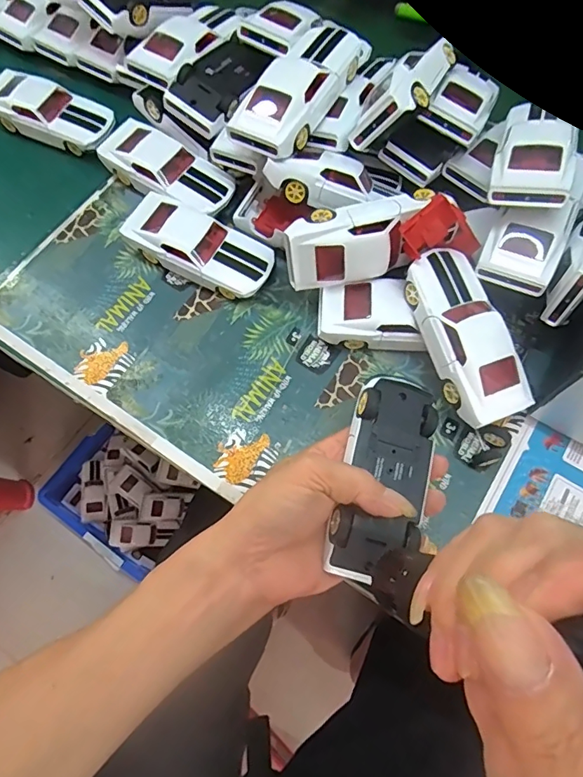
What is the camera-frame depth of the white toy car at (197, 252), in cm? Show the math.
Edge pixels: (130, 213), (265, 283)
Real size across the line of sight ~ 12.7 cm
Apparent size = sqrt((265 - 130)**2 + (283 - 213)**2) = 152 px
Focal length ~ 470 px
Distance = focal length * real size / apparent size = 470 * 12.7 / 152 = 39.3 cm
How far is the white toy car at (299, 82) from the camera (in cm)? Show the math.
Edge pixels: (344, 27), (253, 151)
Real size across the line of sight ~ 12.0 cm
Apparent size = sqrt((344 - 253)**2 + (151 - 27)**2) = 154 px
Distance = focal length * real size / apparent size = 470 * 12.0 / 154 = 36.6 cm
